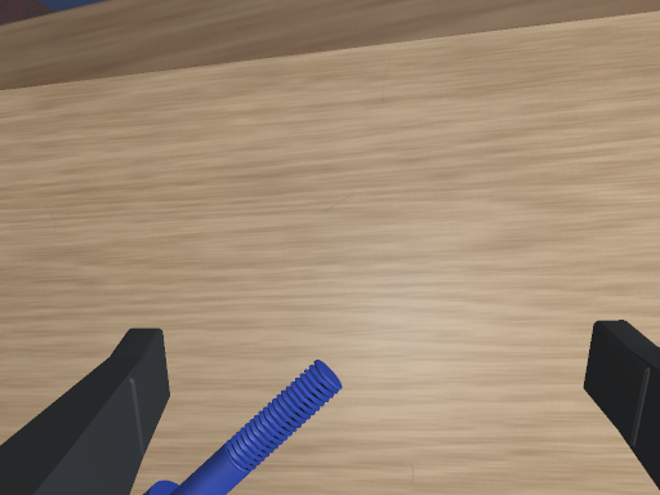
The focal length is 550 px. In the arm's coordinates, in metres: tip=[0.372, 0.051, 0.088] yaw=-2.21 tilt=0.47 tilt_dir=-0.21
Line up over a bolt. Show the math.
Bolt: at (258, 436)
Going straight down, the gripper lands at: (392, 346)
Offset right in the image ≈ -0.039 m
Offset up in the image ≈ -0.025 m
Image right, in the arm's axes = (cos(yaw), sin(yaw)) = (cos(-2.21), sin(-2.21)) = (-0.597, -0.803)
Image up, in the arm's axes = (-sin(yaw), cos(yaw)) = (0.803, -0.597)
Move = offset right * image right + offset up * image up = -0.039 * (-0.597, -0.803) + (-0.025) * (0.803, -0.597) = (0.003, 0.046) m
Goal = tip + move = (0.372, 0.051) + (0.003, 0.046) = (0.375, 0.097) m
Length of the move = sqrt(0.003^2 + 0.046^2) = 0.046 m
Lined up before moving (within 0.02 m)? 0.046 >= 0.02, so no
